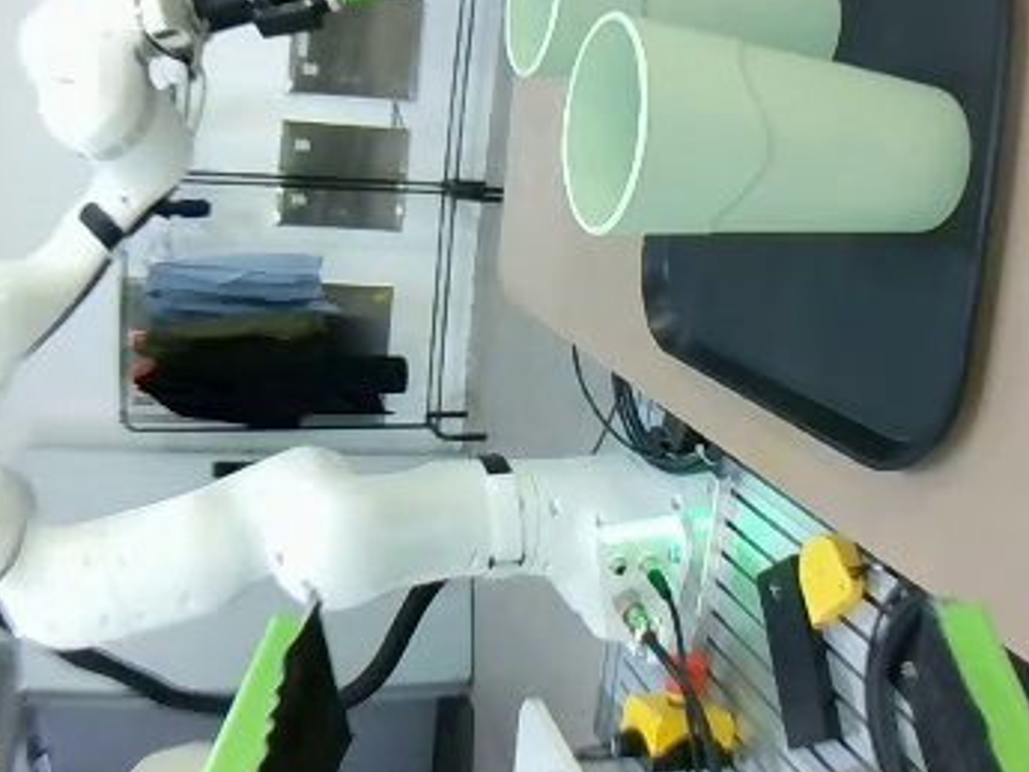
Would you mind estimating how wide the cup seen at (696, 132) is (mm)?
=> 72 mm
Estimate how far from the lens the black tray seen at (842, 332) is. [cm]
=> 53.5 cm
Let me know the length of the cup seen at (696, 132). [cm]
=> 17.1 cm
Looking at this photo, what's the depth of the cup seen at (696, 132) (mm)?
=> 385 mm
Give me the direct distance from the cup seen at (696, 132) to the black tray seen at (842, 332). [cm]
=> 18.7 cm
